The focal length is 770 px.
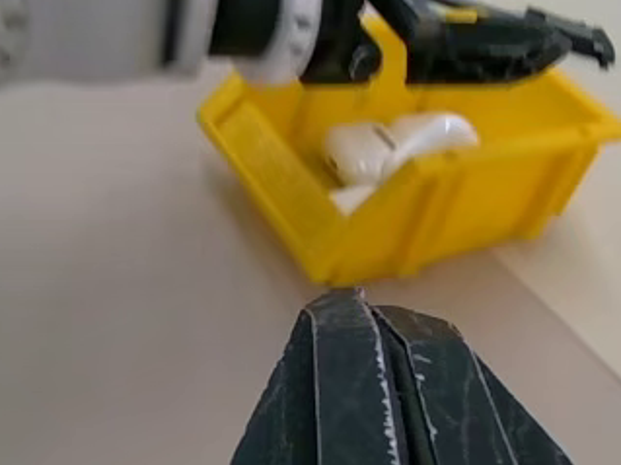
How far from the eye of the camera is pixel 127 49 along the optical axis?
244 millimetres

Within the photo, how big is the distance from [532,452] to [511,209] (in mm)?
331

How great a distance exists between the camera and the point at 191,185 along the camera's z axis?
381 millimetres

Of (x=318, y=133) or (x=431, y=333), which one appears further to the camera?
(x=318, y=133)

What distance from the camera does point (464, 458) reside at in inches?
2.48

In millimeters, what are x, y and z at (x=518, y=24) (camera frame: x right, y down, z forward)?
(83, -82, 309)

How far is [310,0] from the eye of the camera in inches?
10.18

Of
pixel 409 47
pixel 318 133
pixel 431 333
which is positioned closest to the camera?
pixel 431 333

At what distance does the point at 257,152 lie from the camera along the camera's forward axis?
0.355 metres

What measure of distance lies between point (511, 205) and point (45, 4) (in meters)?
0.242

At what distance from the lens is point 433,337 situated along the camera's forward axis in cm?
7.8

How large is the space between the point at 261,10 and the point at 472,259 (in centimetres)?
18.9

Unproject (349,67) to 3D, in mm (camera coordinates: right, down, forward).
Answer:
(15, -63, 296)

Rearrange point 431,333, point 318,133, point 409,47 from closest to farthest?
point 431,333 → point 409,47 → point 318,133

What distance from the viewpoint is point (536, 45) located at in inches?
12.48

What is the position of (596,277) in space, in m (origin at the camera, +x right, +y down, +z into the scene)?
(0.153, 0.024, 0.410)

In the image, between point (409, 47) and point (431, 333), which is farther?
point (409, 47)

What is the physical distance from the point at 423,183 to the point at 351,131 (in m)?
0.098

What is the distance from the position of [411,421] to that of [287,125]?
338 mm

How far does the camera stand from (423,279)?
1.227ft

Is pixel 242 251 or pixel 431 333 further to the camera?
pixel 242 251

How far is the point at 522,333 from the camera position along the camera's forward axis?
36.3cm
